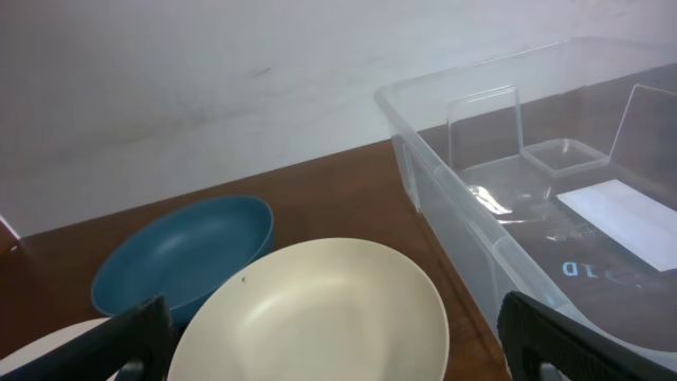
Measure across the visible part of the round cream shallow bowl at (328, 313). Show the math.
Actual span ≈ 19.4 cm
Edge pixels: (200, 309), (443, 309)
Span in the image = 443 - 200 = 243 px
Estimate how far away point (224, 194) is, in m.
0.583
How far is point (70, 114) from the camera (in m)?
0.530
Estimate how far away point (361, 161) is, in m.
0.577
